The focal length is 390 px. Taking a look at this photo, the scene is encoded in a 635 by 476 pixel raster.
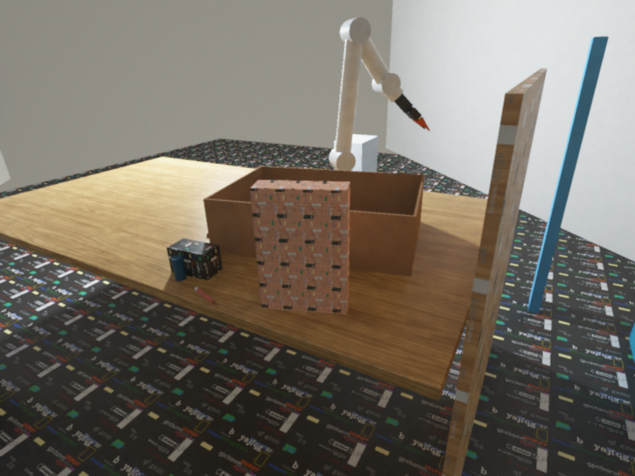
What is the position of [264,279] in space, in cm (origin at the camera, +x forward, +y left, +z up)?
(87.7, 11.9, -9.4)

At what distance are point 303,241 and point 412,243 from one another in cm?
32.0

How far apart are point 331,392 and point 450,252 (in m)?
0.799

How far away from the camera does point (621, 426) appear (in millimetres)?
1406

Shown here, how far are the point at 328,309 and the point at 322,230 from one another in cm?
19.6

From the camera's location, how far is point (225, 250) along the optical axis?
3.859 feet

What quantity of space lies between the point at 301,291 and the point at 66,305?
6.349 ft

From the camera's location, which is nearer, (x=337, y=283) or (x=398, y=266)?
(x=337, y=283)

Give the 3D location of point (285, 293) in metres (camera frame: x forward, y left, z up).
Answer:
(0.883, 0.073, -0.125)

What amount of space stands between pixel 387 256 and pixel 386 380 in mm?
371

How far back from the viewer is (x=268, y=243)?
0.837 m

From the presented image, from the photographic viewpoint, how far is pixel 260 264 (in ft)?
2.828

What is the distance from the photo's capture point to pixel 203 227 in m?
1.377

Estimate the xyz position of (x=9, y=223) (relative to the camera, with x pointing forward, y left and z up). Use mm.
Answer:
(1458, 1150, 55)

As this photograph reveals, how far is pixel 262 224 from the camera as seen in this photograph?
0.820 metres

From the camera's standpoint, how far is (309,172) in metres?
1.419

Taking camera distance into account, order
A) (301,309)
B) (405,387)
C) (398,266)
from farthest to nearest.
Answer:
(398,266) > (301,309) > (405,387)

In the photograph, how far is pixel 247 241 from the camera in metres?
1.140

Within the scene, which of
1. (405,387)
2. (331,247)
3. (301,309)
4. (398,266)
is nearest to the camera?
(405,387)

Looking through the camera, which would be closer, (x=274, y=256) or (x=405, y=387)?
(x=405, y=387)

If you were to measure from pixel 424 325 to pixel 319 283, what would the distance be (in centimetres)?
24.3

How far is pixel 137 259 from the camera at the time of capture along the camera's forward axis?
1163mm
